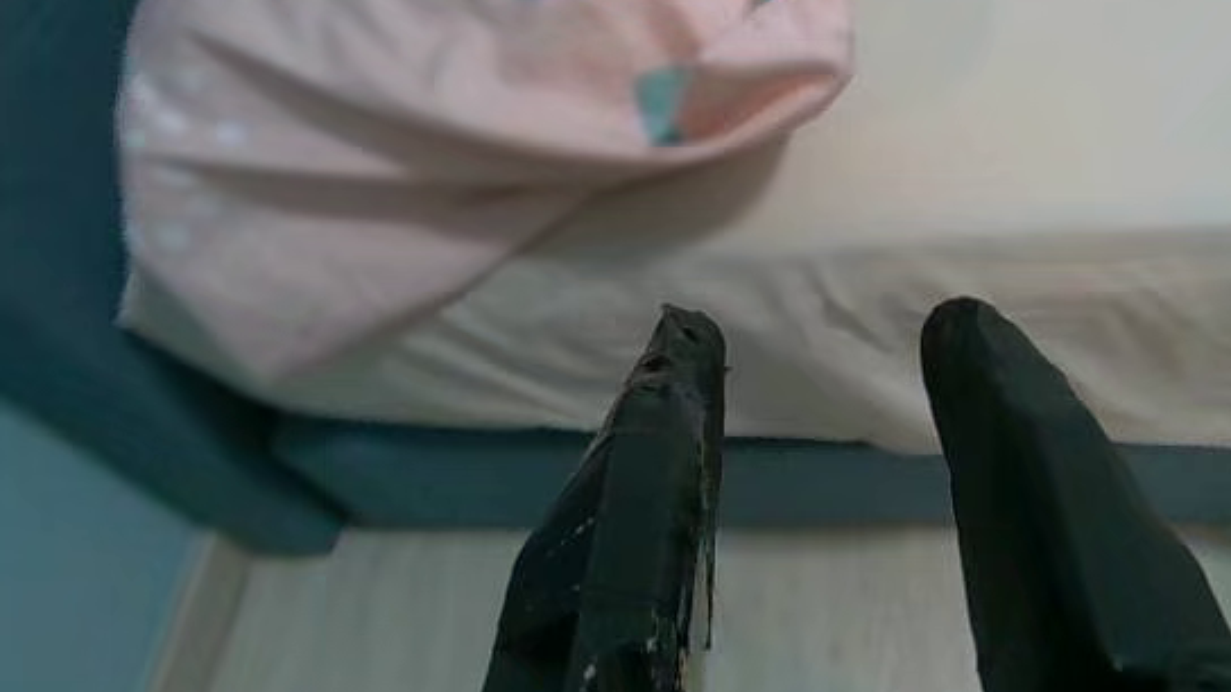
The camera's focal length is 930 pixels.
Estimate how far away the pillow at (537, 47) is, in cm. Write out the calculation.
Actual span ≈ 34.9 cm
Edges: (130, 47), (849, 47)
Apparent span = 849 − 130 = 719 px
Depth = focal length × actual span ÷ apparent span = 930 × 34.9 ÷ 719 = 45.1 cm
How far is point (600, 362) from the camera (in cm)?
52.8
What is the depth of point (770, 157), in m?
0.508
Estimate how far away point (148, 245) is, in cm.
45.9
